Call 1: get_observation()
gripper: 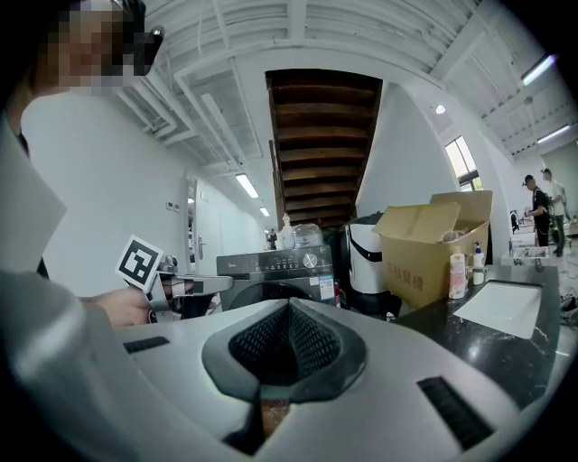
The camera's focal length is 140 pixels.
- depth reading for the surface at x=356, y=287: 137.4 cm
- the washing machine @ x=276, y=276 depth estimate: 60.1 cm
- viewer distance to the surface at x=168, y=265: 17.9 cm
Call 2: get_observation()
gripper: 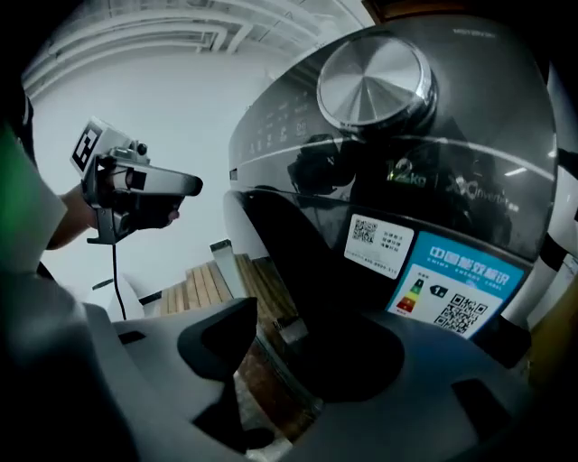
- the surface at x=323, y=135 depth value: 8.3 cm
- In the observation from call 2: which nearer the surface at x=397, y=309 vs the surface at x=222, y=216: the surface at x=397, y=309
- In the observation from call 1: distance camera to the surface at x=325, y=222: 254.8 cm
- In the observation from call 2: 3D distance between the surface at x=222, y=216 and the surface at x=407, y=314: 157.2 cm
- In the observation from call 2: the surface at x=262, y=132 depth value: 14.2 cm
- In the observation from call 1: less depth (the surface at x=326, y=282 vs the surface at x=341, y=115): the surface at x=326, y=282
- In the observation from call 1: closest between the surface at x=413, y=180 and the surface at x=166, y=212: the surface at x=413, y=180
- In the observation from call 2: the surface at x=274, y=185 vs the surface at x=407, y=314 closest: the surface at x=407, y=314
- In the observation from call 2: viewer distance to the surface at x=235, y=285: 106.4 cm
